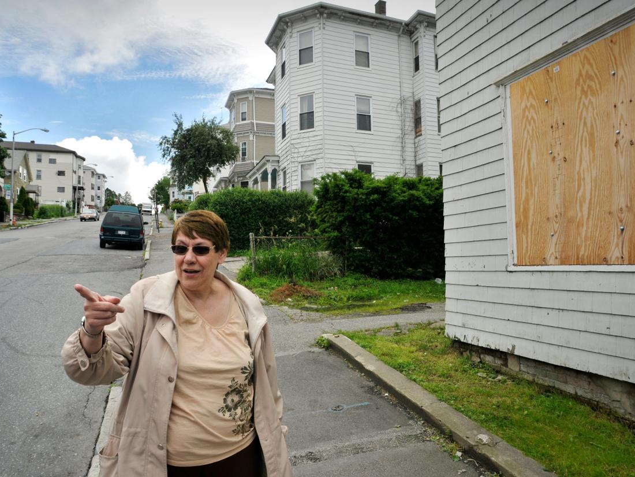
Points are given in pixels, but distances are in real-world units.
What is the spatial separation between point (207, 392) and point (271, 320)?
6.57 metres

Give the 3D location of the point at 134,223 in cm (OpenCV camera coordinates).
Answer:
(-859, -71, 2038)

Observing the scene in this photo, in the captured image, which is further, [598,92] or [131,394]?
[598,92]

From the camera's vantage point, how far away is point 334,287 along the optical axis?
38.1ft

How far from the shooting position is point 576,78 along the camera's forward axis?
4440 millimetres

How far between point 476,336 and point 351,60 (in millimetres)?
18325

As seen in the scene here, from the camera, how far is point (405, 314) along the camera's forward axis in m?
9.00

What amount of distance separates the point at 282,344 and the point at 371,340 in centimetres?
143

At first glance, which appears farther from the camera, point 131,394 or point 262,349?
point 262,349

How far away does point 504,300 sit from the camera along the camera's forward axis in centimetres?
530

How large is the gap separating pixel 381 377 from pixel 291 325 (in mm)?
3275

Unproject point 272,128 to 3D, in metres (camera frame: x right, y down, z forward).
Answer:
(-3.80, -9.21, 36.41)

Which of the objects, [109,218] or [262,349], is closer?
[262,349]

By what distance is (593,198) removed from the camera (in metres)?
4.20

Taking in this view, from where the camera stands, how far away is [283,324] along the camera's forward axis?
8.32m

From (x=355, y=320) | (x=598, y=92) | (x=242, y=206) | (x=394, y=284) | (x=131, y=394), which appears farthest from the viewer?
(x=242, y=206)

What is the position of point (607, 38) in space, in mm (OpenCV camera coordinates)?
(2770, -1908, 4111)

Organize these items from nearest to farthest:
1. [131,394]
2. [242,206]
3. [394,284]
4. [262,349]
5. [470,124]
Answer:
[131,394], [262,349], [470,124], [394,284], [242,206]

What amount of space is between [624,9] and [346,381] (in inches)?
189

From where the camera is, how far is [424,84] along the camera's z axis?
70.1 feet

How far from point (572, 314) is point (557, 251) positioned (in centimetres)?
67

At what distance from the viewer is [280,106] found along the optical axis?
77.1 feet

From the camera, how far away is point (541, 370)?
15.9 feet
